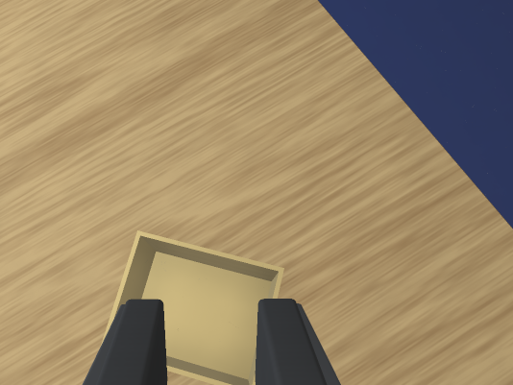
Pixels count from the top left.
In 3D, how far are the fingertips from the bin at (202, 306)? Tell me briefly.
Around 0.366 metres to the bin.
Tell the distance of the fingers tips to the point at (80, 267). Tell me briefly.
Close to 0.411 metres.
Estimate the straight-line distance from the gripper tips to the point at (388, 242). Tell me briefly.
0.418 metres, roughly.
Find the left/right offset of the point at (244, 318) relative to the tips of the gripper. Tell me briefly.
Approximately 0.038 metres to the right.
